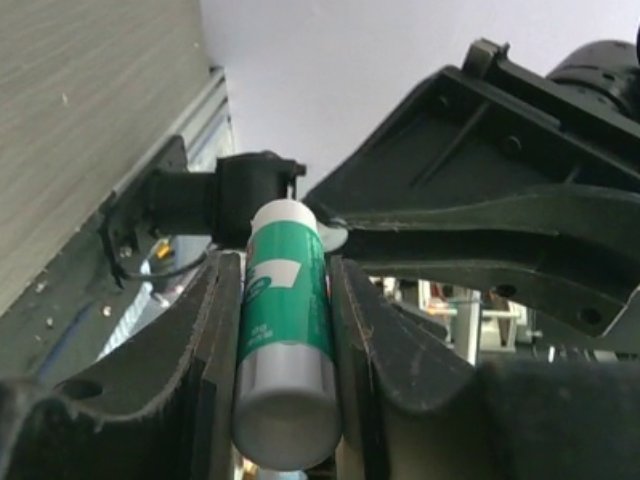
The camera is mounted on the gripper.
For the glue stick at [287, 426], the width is 17 mm.
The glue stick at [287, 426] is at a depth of 102 mm.
